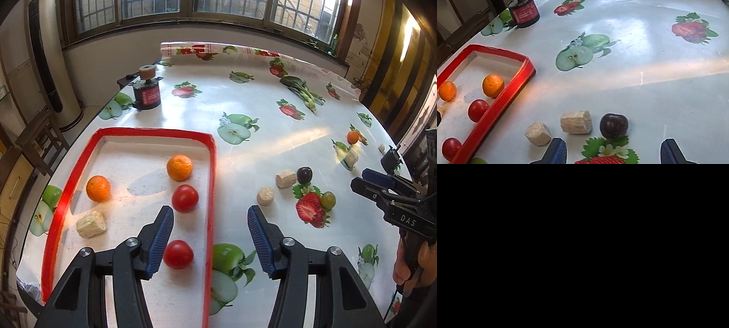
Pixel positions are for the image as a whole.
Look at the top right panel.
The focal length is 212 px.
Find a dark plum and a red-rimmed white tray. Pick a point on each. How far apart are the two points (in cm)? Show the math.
Dark plum: pixel (614, 126), depth ≈ 19.9 cm
Red-rimmed white tray: pixel (504, 99), depth ≈ 25.2 cm
Offset across the image ≈ 14.5 cm
Depth offset = 25.2 - 19.9 = 5.3 cm
Distance = √(offset across the image² + depth offset²) = √(14.5² + 5.3²) = 15.4 cm
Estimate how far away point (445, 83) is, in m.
0.284
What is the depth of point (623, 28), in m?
0.338
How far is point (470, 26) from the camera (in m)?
1.300
